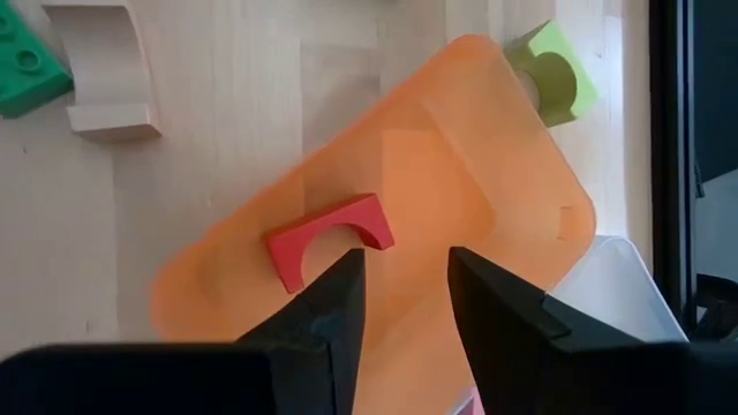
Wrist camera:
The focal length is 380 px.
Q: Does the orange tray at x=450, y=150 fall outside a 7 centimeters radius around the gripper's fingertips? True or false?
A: True.
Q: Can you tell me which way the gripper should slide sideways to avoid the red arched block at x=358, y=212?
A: Right.
